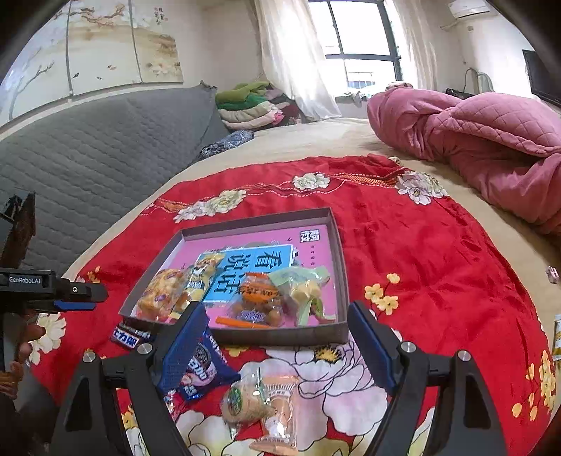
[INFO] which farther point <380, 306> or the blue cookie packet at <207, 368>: point <380, 306>
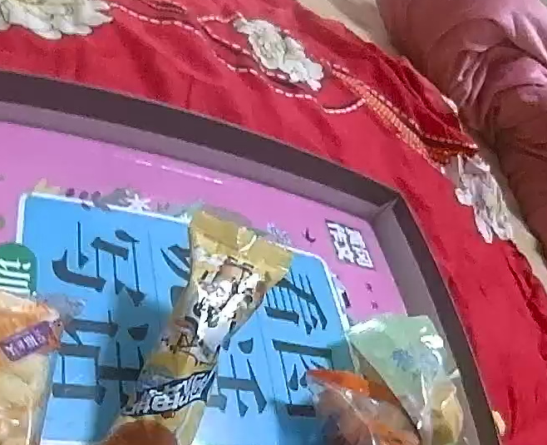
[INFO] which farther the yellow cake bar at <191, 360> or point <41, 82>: point <41, 82>
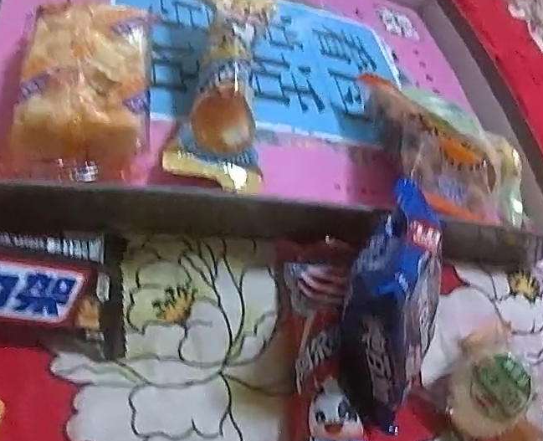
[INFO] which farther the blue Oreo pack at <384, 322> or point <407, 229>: point <407, 229>
